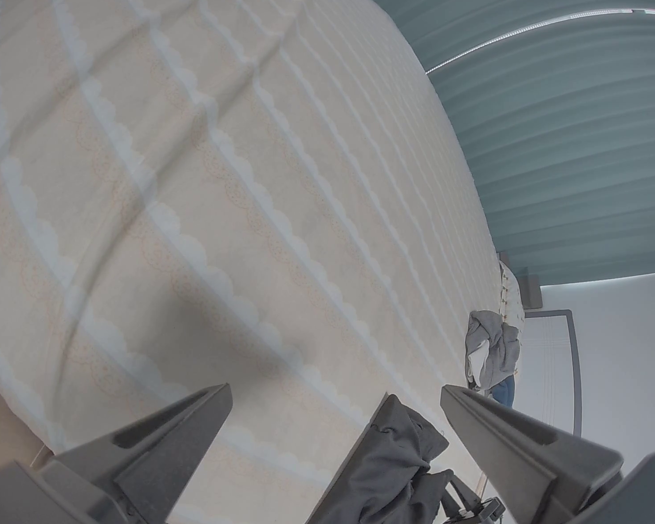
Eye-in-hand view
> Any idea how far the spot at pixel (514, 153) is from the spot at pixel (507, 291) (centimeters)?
Close to 82.5 cm.
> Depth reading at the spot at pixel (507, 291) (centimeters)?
Estimated at 108.4 cm.
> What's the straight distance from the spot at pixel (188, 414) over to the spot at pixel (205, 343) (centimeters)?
My estimate is 8.8 cm.
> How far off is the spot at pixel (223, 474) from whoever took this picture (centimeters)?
Somewhere near 11.9 cm.
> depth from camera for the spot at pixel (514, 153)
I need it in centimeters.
About 106.5 cm from the camera.
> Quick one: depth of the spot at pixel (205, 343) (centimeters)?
Looks like 13.9 cm.
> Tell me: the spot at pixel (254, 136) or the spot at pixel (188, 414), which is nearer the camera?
The spot at pixel (188, 414) is closer.
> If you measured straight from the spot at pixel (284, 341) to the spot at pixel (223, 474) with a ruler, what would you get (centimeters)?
The distance is about 11.7 cm.
